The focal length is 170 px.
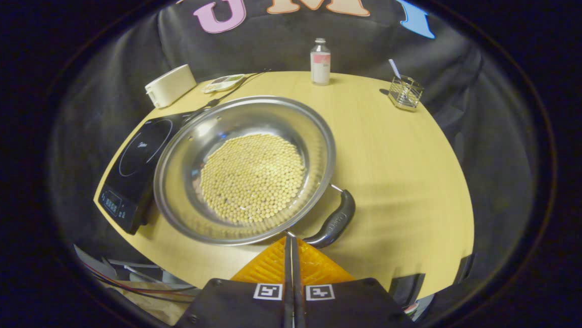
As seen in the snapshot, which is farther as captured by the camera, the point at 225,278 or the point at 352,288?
the point at 225,278

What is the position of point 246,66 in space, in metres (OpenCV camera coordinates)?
(-0.210, -0.527, 0.628)

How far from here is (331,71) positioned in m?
0.578

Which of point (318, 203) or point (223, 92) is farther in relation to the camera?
point (223, 92)

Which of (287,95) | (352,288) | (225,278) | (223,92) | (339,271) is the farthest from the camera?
(223,92)

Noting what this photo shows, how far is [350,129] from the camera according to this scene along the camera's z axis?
33.2cm

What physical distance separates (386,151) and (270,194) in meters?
0.240

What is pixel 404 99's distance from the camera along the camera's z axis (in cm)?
35.0

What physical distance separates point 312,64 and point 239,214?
50.7 centimetres

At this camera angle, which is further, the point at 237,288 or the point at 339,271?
the point at 339,271

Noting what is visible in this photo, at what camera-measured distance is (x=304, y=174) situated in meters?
0.256

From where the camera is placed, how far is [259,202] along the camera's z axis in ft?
0.775

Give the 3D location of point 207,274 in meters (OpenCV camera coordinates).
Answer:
(-0.129, 0.186, 0.167)

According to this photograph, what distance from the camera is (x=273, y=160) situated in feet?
0.927

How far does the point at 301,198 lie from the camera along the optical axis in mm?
226

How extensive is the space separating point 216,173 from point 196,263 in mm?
183

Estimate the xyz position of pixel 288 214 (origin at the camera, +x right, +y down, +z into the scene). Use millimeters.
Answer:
(-4, 77, 209)

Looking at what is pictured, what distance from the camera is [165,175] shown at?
0.729 ft

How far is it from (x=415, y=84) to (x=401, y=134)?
0.253 metres

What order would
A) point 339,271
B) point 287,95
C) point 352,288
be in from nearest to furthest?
point 352,288 < point 339,271 < point 287,95

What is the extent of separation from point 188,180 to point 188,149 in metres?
0.069

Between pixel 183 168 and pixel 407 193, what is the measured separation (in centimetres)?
40.5

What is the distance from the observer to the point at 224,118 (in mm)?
295
